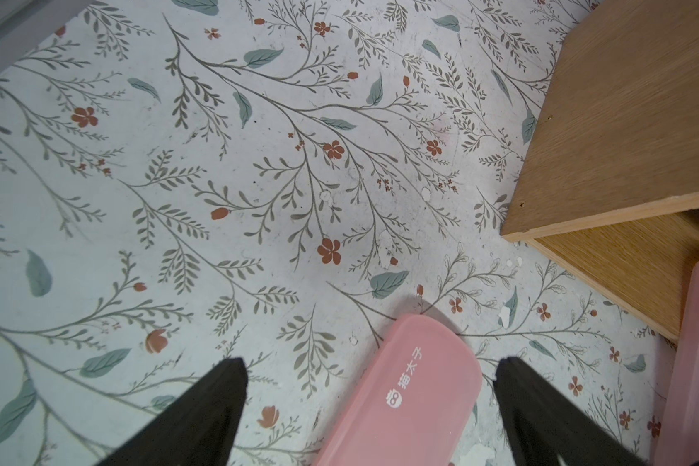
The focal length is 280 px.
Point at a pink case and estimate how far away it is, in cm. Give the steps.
Pixel: (402, 423)
Opposite edges: (359, 383), (457, 441)
Span in pixels = sqrt((457 - 359)**2 + (441 - 383)**2) = 114 px
True span ~ 7.8 cm
Distance = focal length * true span / span in pixels = 280 * 7.8 / 114 = 19.2 cm
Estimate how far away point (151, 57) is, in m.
0.198
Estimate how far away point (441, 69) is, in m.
0.266
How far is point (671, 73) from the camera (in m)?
0.164
